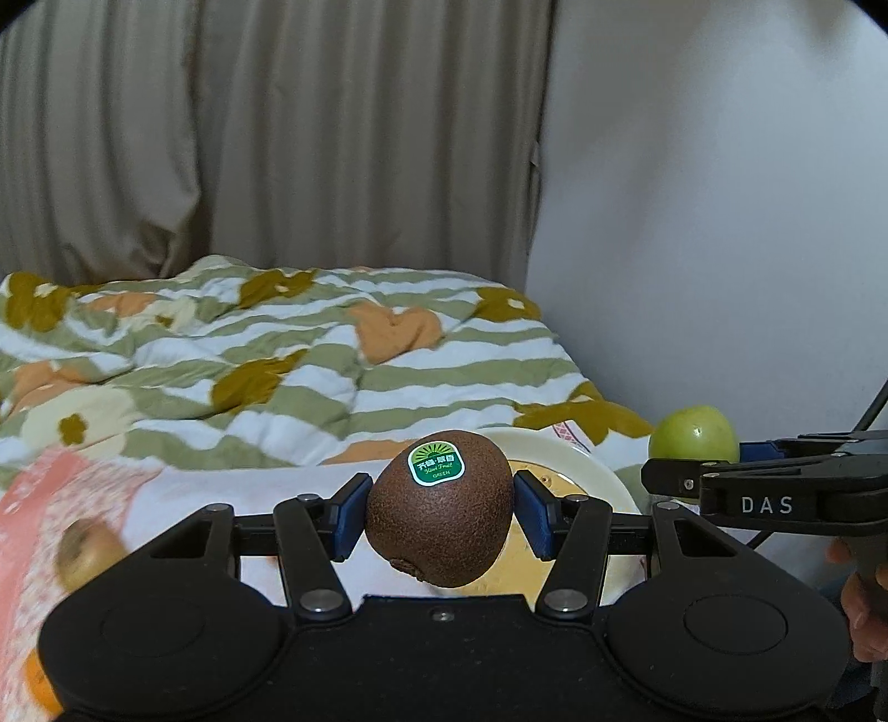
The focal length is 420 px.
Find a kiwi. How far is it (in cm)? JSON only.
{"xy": [439, 507], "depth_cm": 12.6}
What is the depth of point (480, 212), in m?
1.378
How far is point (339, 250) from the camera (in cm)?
133.9
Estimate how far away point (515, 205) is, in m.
1.296
